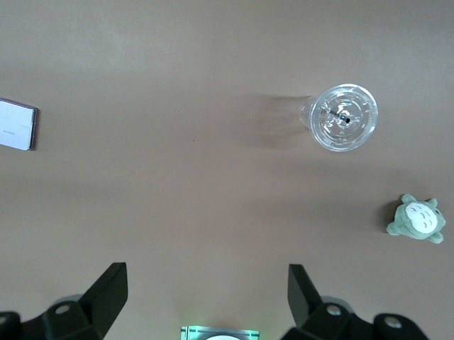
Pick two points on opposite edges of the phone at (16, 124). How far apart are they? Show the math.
Real size ≈ 8.8 cm
Opposite edges: (14, 148), (19, 103)
Size in pixels = √((19 - 14)² + (148 - 103)²) = 45 px
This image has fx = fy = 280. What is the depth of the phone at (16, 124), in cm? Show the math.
Depth = focal length × real size / size in pixels = 280 × 8.8 / 45 = 54.8 cm
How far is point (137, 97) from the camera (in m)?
0.526
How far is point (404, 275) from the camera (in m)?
0.639
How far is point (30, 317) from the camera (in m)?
0.656
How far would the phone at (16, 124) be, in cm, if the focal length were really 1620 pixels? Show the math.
Depth = focal length × real size / size in pixels = 1620 × 8.8 / 45 = 316.8 cm
